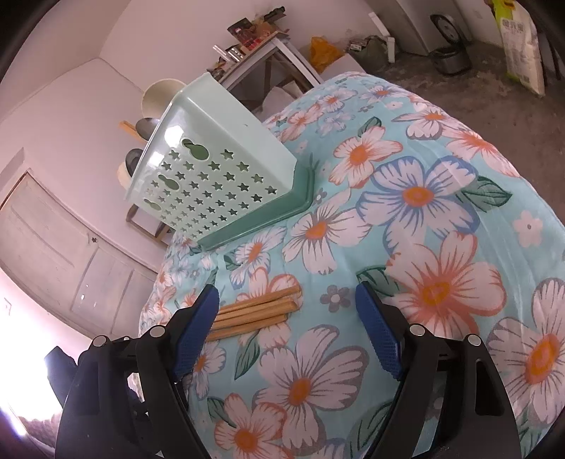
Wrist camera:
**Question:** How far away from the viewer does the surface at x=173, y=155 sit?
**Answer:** 153 millimeters

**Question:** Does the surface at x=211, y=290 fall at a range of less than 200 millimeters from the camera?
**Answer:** yes

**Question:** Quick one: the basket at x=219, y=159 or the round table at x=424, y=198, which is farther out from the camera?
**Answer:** the basket

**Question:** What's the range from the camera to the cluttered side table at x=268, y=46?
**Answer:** 711 millimeters

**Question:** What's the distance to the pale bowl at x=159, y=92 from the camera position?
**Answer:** 140 millimeters

